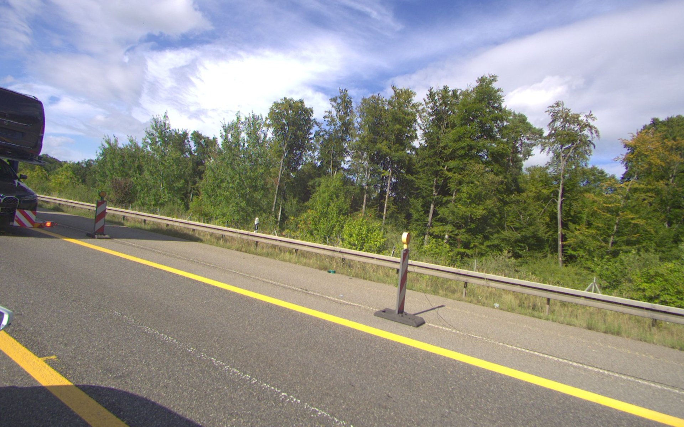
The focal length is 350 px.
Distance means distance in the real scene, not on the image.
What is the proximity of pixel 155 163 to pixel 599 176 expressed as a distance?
63.6 meters

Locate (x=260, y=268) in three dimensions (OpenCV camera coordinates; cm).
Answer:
(-231, 120, 977)

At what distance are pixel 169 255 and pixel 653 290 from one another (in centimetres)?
1760

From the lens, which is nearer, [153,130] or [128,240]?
[128,240]

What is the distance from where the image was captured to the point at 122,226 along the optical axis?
56.4ft

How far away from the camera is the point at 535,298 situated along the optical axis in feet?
31.2

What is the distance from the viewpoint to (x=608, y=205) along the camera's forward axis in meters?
31.2

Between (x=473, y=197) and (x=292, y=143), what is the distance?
4350 centimetres

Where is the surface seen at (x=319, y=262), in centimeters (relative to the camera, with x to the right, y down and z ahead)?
(-79, 125, 1156)

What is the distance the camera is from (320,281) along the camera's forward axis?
891 cm

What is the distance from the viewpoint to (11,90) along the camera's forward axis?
929 cm

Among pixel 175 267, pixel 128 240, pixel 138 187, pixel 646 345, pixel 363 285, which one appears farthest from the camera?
pixel 138 187

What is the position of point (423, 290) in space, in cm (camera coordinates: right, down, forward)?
(221, 180, 968)

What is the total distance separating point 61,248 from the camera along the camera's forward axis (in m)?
8.73

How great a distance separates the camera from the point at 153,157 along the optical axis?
37.9 meters

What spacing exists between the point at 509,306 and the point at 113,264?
364 inches

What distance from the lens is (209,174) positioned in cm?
3349

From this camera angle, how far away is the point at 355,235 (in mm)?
20873

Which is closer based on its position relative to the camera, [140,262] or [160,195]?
[140,262]

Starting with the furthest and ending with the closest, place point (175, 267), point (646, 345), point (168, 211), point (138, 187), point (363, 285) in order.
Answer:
point (138, 187) > point (168, 211) > point (363, 285) > point (175, 267) > point (646, 345)

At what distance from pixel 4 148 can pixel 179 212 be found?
20779 millimetres

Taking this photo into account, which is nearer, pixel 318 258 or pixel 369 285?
pixel 369 285

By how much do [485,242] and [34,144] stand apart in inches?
1450
